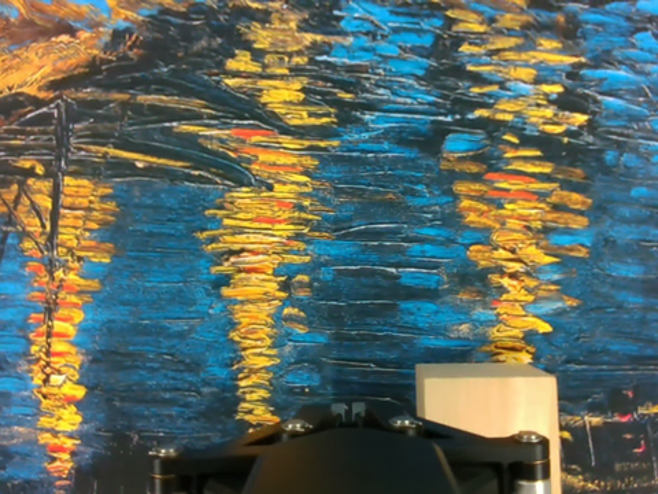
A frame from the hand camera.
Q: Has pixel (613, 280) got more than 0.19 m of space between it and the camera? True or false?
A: true
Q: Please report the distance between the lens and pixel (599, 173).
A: about 0.337 m
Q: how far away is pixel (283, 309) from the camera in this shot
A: about 0.344 m
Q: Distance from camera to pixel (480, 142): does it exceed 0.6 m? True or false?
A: false
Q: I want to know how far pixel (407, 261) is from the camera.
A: about 0.341 m
